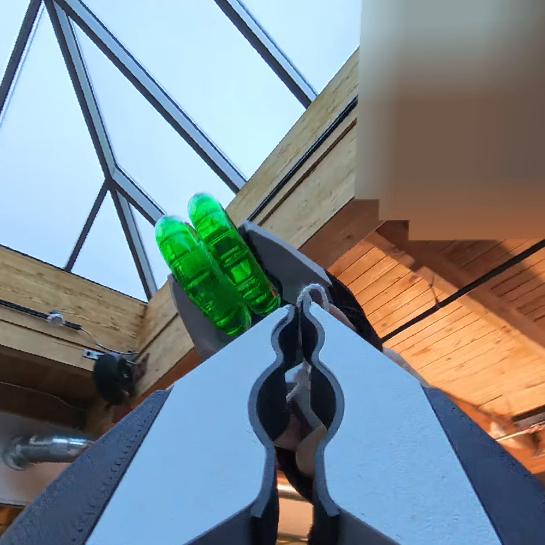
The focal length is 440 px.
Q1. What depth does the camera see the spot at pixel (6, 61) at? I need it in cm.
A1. 360.4

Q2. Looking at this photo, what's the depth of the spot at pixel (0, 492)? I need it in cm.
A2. 380.9

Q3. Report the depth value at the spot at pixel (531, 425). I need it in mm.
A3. 4015

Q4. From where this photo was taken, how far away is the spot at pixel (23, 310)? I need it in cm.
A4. 356.4

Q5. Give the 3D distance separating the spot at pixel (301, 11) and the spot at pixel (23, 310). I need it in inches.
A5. 113.4

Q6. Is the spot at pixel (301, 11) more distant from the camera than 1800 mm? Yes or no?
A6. yes

